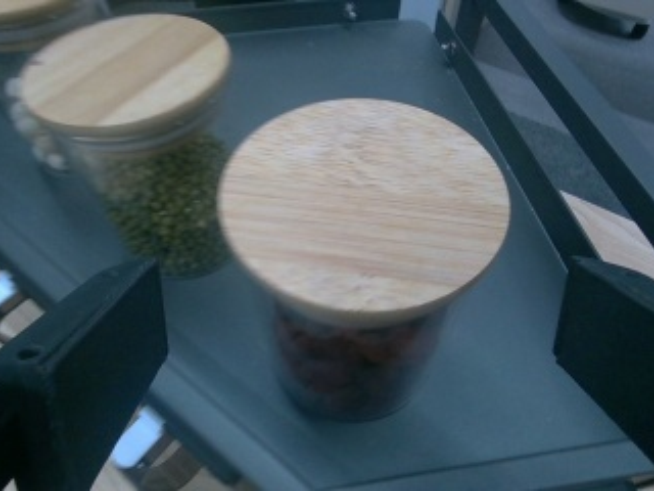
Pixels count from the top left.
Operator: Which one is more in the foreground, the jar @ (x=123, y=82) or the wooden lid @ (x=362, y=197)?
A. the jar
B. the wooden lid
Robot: B. the wooden lid
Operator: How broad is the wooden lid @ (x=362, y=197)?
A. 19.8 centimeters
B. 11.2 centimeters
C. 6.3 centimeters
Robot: C. 6.3 centimeters
